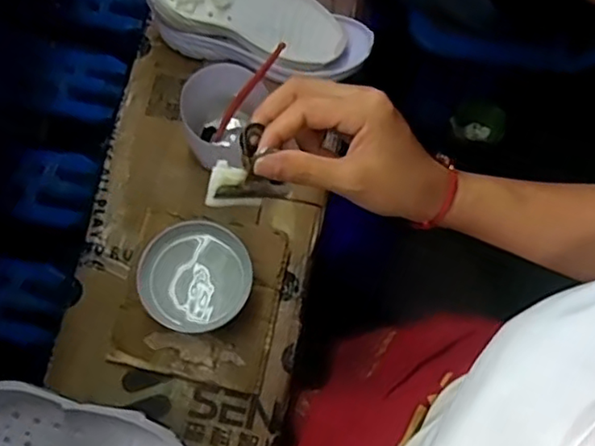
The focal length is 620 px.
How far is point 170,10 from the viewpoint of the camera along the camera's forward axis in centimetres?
69.9

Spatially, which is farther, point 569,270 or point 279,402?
point 279,402

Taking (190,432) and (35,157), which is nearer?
(190,432)

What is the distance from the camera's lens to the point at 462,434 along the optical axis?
0.276 m

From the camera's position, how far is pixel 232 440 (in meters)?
0.633

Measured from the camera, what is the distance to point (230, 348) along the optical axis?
64.7cm

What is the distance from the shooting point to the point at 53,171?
754mm

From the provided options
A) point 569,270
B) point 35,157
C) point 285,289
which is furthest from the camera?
point 35,157

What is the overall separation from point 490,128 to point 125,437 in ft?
3.082

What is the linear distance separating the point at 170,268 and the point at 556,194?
1.206 feet

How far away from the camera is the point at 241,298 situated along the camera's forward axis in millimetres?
641

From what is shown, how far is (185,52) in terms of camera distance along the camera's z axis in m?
0.753

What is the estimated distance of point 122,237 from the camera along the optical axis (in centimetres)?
68.5

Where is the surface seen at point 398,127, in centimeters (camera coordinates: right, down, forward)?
(6.0, -5.7, 37.2)

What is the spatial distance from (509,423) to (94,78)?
2.280ft

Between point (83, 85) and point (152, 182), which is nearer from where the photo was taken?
point (152, 182)

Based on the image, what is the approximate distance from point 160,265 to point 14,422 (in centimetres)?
19.8

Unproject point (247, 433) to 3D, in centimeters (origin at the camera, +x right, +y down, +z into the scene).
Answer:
(-5.2, 21.8, 63.7)

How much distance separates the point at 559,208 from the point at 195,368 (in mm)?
402

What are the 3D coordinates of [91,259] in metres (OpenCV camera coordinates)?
(-0.227, 0.040, 0.678)

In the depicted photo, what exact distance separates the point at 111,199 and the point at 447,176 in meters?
0.437

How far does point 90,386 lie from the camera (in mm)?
638

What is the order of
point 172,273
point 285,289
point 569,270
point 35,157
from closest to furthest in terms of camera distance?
point 569,270 < point 172,273 < point 285,289 < point 35,157
